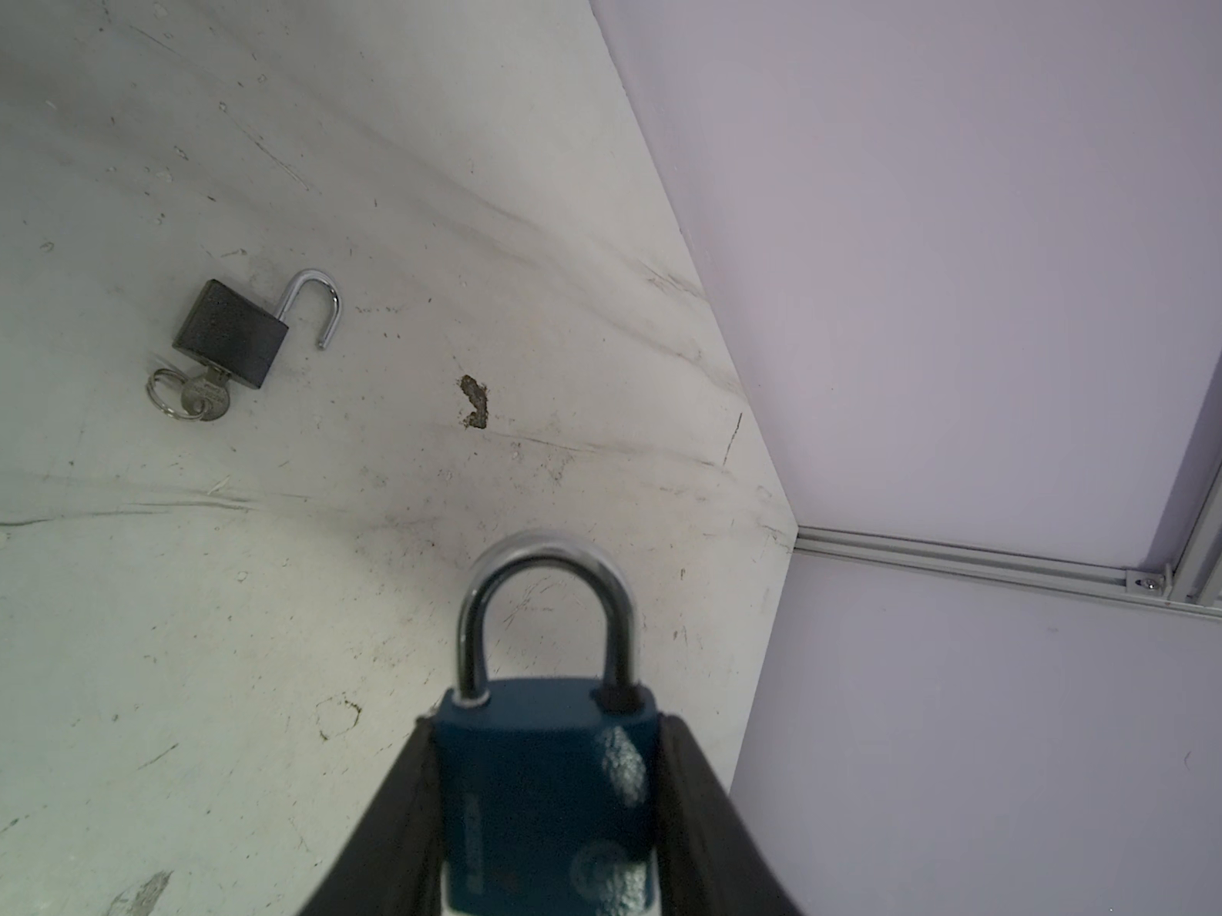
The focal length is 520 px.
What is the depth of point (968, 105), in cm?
34.3
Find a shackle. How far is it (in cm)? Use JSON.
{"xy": [306, 277], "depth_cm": 23.0}
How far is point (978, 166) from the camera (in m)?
0.366
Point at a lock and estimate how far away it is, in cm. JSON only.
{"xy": [547, 746], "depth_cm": 8.6}
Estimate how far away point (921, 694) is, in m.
0.642
